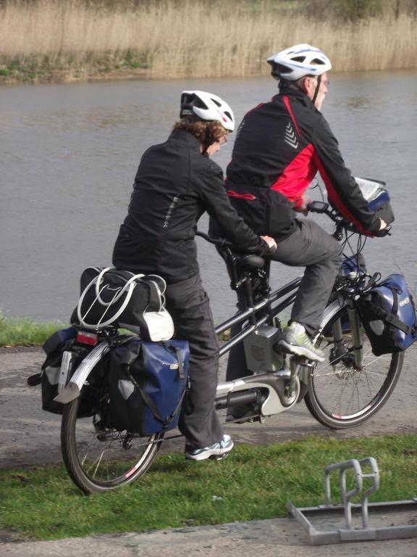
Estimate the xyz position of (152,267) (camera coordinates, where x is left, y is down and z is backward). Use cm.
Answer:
(24, -5, -889)

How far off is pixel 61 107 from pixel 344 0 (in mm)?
21538

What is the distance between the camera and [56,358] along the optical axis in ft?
28.5

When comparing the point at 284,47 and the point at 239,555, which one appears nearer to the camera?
the point at 239,555

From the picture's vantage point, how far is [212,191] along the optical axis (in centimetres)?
885

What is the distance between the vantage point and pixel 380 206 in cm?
1049

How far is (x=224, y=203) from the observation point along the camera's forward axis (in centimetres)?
898

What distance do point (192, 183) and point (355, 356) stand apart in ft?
8.80

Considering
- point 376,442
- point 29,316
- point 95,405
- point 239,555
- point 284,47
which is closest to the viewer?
point 239,555

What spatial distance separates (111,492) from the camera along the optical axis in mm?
8953

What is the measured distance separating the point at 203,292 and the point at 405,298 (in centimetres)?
179

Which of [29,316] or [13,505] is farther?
[29,316]

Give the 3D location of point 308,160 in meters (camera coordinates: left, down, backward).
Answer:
(-0.48, -0.57, -9.85)

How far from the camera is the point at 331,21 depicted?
5166cm

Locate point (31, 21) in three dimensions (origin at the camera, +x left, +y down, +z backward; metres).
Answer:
(3.99, -5.79, -46.19)

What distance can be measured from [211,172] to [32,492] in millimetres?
1570

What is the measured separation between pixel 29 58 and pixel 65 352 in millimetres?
36862

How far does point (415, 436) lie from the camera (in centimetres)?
1052

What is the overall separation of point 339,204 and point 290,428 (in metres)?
1.44

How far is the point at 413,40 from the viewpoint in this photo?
46.8 meters

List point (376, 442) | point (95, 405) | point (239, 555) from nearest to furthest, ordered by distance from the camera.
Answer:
point (239, 555), point (95, 405), point (376, 442)

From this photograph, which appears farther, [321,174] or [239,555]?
[321,174]

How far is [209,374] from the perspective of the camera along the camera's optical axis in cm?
942
